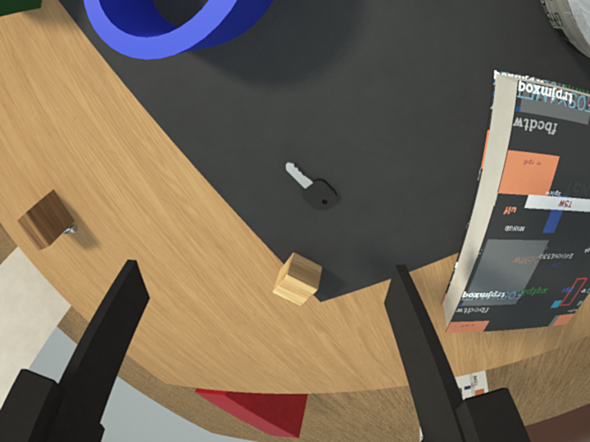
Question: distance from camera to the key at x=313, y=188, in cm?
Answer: 19.3 cm

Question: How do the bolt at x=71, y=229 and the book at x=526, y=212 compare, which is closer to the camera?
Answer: the book

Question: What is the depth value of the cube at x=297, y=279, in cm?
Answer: 21.7 cm

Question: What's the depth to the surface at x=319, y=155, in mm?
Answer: 182 mm

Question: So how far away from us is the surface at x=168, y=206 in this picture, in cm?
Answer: 23.7 cm

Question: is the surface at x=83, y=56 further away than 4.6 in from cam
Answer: yes

